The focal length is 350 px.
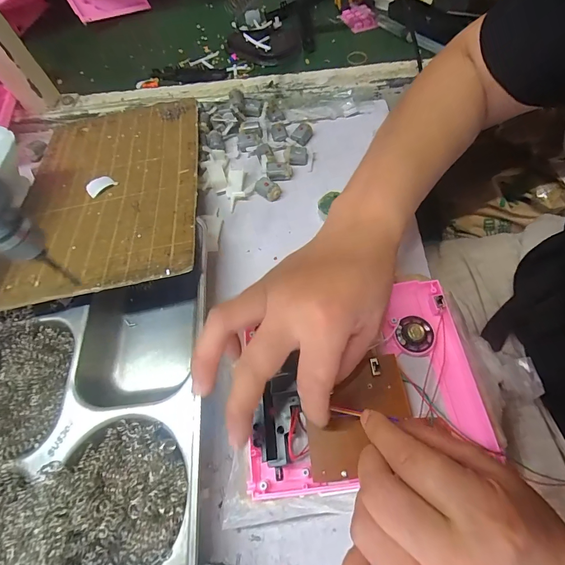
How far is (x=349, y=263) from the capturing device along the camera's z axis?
216 mm

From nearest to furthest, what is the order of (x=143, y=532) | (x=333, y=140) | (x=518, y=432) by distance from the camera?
1. (x=143, y=532)
2. (x=518, y=432)
3. (x=333, y=140)

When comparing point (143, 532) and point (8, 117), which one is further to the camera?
point (8, 117)

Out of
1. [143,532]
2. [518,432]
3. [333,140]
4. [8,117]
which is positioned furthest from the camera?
[8,117]

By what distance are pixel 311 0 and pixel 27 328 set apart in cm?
65.4

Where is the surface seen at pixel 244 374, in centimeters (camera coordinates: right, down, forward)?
(-2.1, 5.0, 20.4)

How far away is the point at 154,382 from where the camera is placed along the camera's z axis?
0.312 m

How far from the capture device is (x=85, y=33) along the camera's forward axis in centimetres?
58.7

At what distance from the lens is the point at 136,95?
48.2 cm

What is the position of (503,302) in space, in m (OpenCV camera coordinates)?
(0.225, 0.019, 0.355)

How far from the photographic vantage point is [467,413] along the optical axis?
24.8 centimetres

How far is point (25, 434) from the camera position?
0.945 feet

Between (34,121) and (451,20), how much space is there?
637mm

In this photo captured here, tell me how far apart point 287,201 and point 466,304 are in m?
0.223

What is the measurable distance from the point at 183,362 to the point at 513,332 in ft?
1.025

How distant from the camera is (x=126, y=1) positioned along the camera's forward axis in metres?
0.605

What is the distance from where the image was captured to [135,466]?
10.17 inches

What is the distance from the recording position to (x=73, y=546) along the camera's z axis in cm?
23.9

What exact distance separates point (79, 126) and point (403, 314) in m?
0.470

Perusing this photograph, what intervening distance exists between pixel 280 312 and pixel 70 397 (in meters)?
0.196

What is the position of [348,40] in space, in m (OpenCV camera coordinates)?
(0.105, -0.381, 0.510)

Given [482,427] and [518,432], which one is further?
[518,432]

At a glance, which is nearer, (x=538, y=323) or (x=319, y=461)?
(x=319, y=461)
